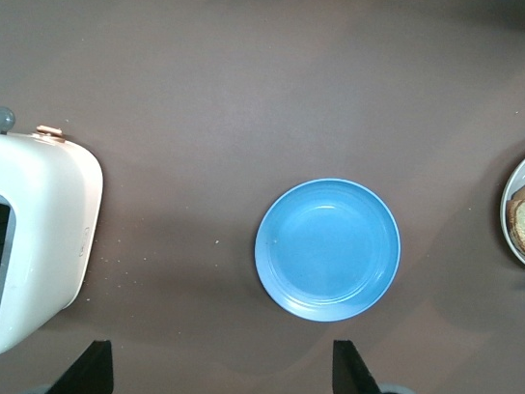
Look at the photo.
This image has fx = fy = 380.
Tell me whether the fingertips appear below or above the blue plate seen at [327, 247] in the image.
Below
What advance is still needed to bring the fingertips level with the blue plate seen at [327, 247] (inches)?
Approximately 14.3 inches
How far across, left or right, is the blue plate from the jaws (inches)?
Right by 4.8 inches
